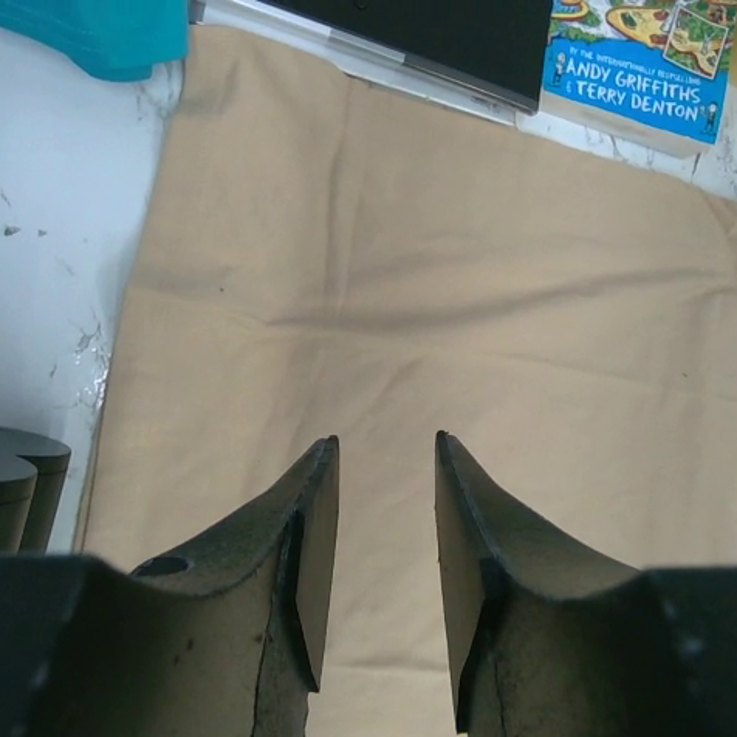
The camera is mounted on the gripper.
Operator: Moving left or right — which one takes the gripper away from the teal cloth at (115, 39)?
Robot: Right.
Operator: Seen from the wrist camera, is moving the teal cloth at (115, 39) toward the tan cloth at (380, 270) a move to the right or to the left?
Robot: Right.
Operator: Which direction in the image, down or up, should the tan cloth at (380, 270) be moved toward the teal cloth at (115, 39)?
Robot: Up.
